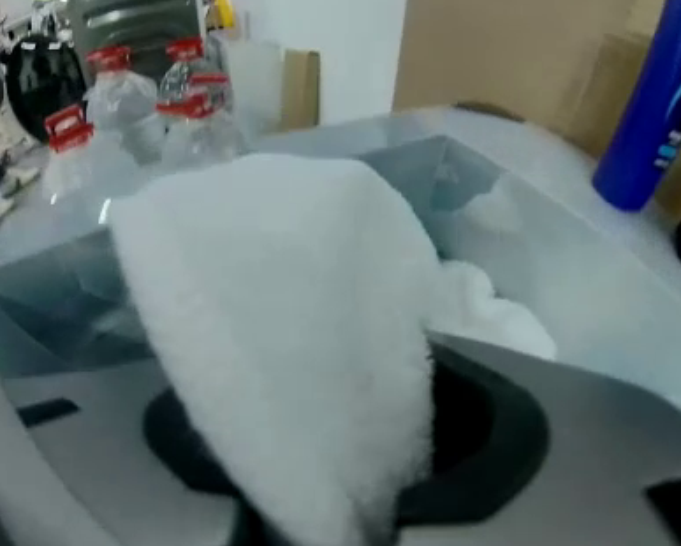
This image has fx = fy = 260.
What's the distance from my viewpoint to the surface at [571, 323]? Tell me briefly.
That's 15.2 cm.

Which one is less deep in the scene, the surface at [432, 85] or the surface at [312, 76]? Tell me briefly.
Closer: the surface at [432, 85]

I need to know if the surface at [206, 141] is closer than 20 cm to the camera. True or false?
False

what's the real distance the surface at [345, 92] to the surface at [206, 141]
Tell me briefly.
roughly 35.4 cm

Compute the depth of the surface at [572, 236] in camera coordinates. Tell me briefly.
Approximately 13.0 cm.

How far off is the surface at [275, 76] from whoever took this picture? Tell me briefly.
It's 70.2 cm away.

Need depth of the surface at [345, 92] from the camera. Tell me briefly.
53.0 cm.

